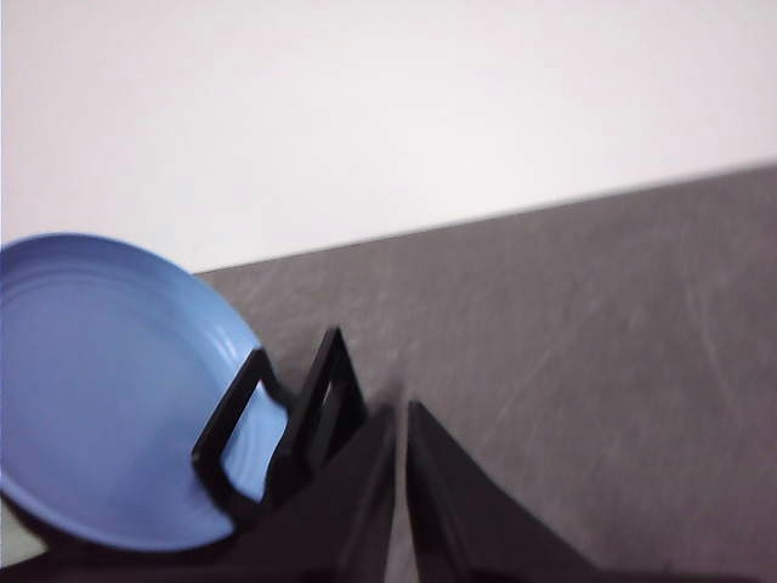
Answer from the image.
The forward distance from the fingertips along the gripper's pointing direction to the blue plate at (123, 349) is 19.3 centimetres.
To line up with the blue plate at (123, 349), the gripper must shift left.
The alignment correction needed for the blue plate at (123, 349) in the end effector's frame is 16.7 centimetres to the left and 8.2 centimetres down.
